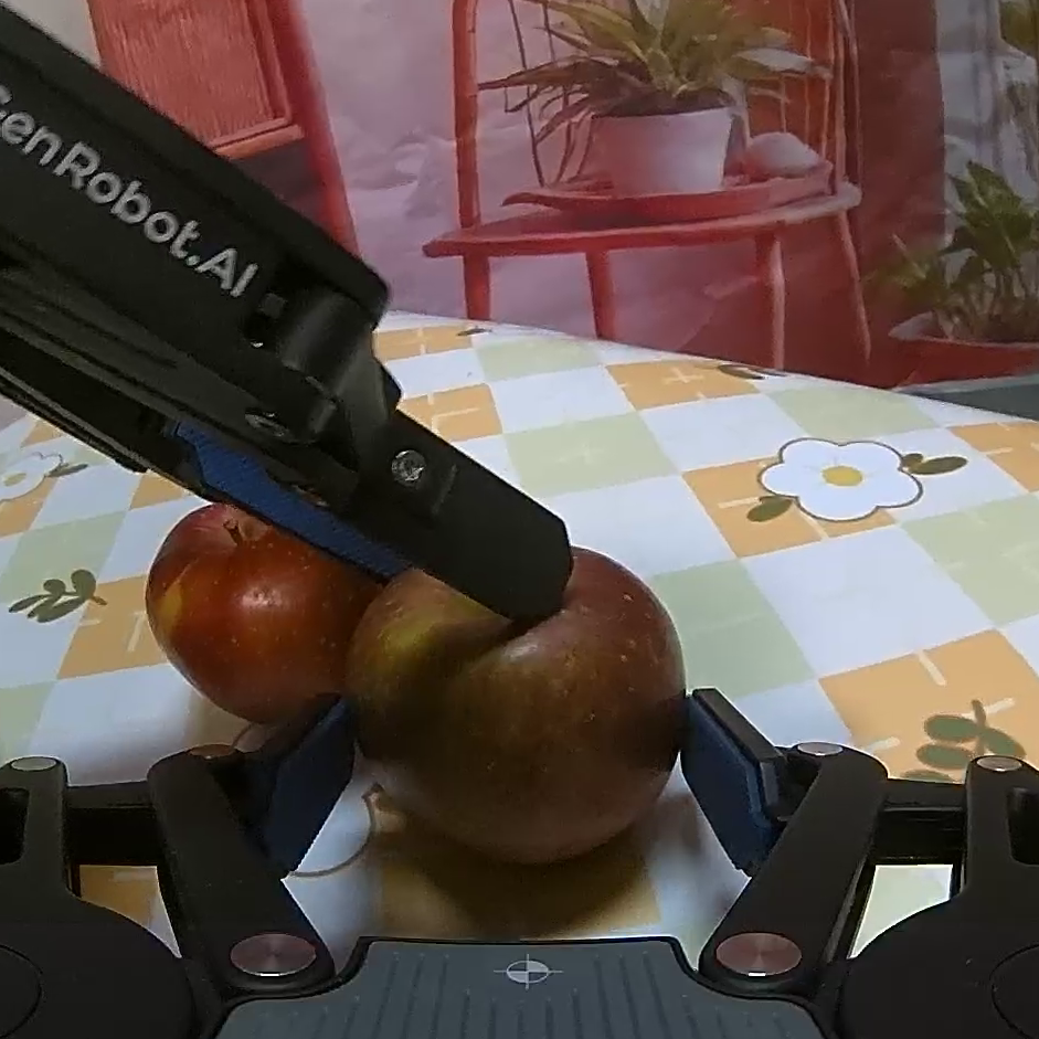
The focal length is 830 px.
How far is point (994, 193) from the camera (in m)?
0.778
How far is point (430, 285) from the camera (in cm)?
79.8
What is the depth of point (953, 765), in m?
0.160
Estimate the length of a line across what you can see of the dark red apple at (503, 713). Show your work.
Real size ≈ 5.5 cm
Opposite edges: (358, 733), (683, 690)
Size in the image = sqrt((683 - 358)^2 + (733 - 690)^2) = 328 px
